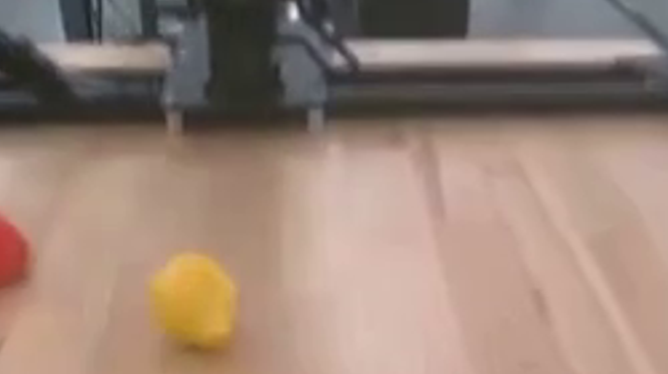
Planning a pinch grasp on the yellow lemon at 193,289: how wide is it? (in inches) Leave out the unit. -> 1.6
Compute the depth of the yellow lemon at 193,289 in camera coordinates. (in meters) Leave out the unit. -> 0.429
